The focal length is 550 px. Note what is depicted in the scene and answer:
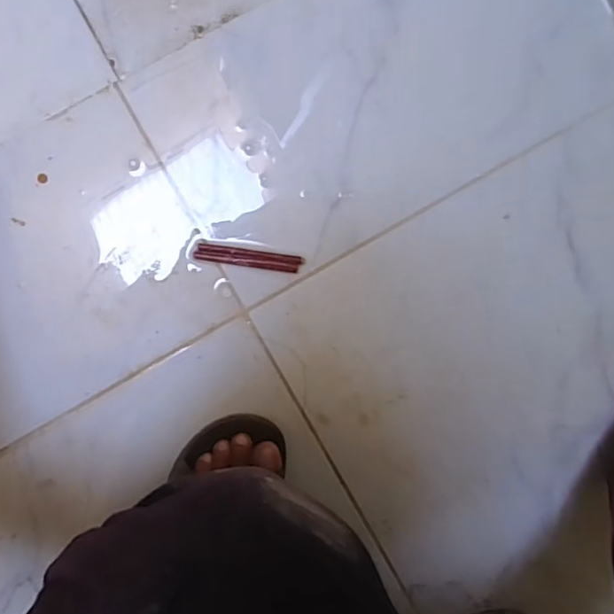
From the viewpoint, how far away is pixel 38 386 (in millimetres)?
509

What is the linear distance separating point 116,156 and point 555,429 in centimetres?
51.1

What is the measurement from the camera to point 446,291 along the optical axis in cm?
56.1

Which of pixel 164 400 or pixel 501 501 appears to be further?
pixel 501 501

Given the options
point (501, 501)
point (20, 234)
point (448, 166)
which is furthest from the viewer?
point (501, 501)

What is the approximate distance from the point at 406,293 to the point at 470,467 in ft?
0.61

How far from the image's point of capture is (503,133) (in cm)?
53.8

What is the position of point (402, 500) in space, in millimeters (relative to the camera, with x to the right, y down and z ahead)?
(92, 189, 575)

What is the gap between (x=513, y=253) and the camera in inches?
22.17

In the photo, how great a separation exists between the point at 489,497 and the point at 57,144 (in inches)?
21.53

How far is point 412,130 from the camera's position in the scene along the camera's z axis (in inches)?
20.76

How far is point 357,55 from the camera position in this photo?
0.51 meters

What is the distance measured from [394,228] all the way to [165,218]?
0.22 metres

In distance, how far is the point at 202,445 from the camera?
1.714 ft

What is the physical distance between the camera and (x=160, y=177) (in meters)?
0.50

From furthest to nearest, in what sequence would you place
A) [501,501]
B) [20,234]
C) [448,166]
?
[501,501] → [448,166] → [20,234]

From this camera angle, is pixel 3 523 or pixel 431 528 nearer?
pixel 3 523

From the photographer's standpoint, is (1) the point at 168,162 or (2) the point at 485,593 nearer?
(1) the point at 168,162

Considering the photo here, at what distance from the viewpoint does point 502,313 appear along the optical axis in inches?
22.49

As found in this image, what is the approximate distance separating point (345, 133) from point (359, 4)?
0.403ft

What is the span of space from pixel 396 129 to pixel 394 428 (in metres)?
0.29

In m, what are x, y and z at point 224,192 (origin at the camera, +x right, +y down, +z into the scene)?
(-0.078, -0.108, 0.504)

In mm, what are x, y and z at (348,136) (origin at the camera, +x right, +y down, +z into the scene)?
(39, -164, 518)
